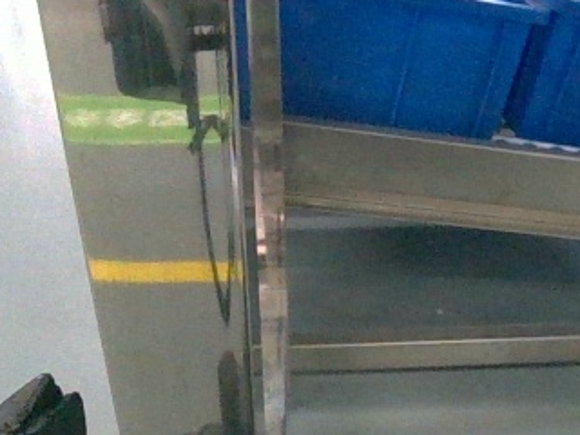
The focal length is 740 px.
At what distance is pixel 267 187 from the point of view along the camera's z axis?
71.4 cm

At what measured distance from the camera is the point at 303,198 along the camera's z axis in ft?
2.790

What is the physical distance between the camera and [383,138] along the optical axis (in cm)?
81.2

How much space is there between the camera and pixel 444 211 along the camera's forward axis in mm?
867

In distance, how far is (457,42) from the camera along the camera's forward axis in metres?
0.813

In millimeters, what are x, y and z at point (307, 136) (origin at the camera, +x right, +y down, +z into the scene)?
(18, -89, 809)

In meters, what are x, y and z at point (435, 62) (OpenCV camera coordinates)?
(0.164, -0.175, 0.823)

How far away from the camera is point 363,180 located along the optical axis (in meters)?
0.838

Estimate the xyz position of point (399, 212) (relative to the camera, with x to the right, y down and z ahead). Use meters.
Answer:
(0.129, -0.006, 0.865)

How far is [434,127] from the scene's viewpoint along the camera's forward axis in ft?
2.838

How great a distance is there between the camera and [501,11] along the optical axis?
31.21 inches

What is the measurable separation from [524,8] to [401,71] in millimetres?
148

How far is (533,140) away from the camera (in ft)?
2.903
